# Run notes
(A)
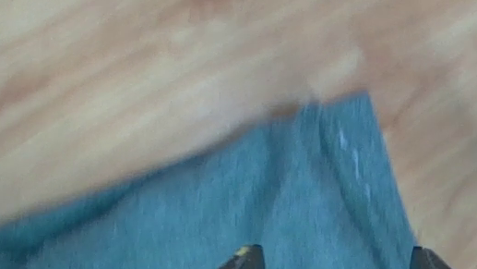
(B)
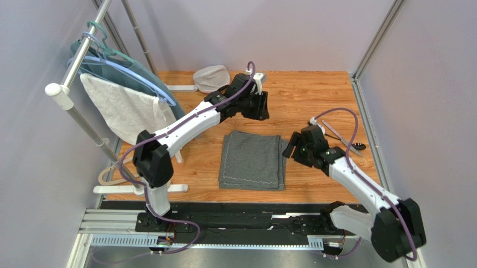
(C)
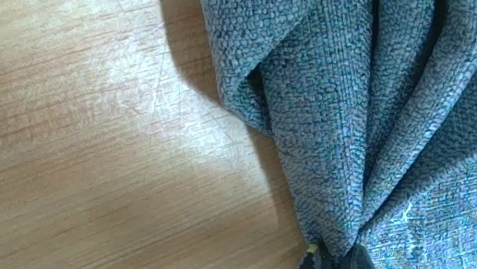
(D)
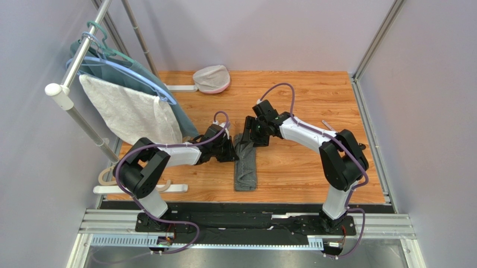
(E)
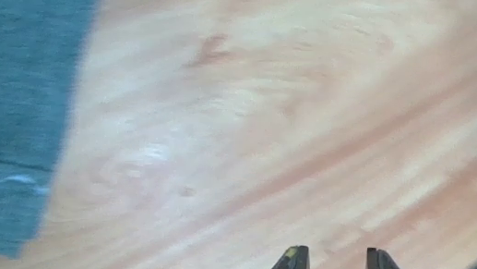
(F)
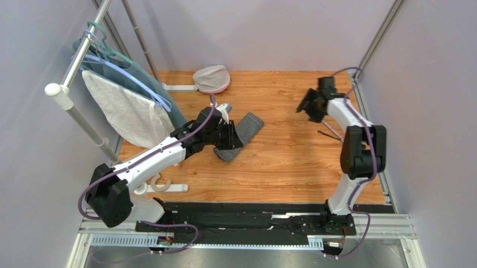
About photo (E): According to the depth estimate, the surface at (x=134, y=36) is 28.1 cm from the camera.
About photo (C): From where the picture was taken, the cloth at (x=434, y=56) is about 12.4 cm away.
